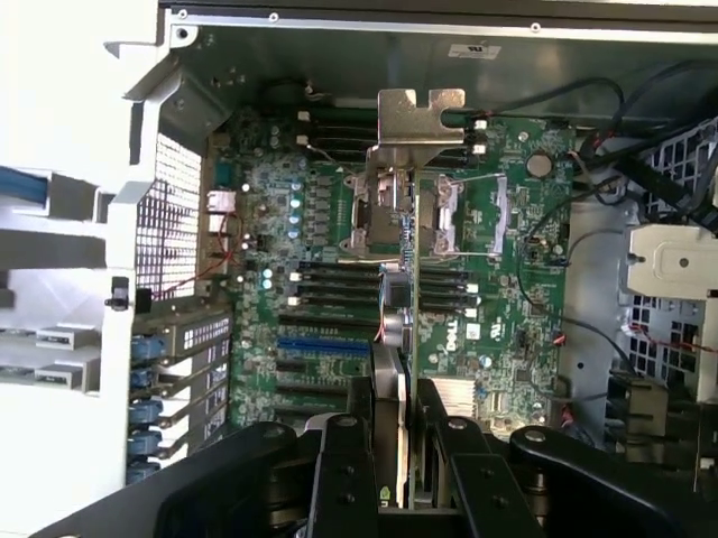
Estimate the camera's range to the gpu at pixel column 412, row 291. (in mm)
Roughly 150 millimetres from the viewpoint.

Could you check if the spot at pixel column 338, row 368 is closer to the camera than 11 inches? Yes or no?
no

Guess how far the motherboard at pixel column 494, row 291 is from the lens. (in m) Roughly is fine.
0.38 metres, roughly.

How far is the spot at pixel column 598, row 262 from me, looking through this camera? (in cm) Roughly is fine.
Close to 38 centimetres.

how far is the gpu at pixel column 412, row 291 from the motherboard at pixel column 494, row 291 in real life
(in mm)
247 millimetres

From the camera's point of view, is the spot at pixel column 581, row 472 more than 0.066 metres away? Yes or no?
yes

